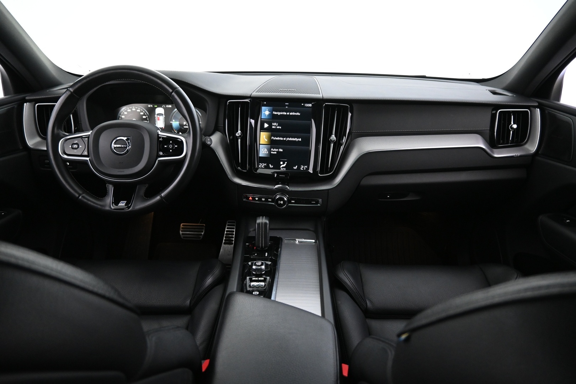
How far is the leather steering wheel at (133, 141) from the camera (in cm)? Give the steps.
Endpoints: (47, 139), (201, 139)
True span: about 38.5 cm
Apparent span = 201 - 47 = 154 px
Focal length: about 380 px
Distance = focal length * true span / apparent span = 380 * 38.5 / 154 = 95.0 cm
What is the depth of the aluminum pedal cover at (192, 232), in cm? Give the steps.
Endpoints: (179, 231), (204, 231)
True span: about 9.3 cm
Apparent span = 204 - 179 = 25 px
Distance = focal length * true span / apparent span = 380 * 9.3 / 25 = 141.4 cm
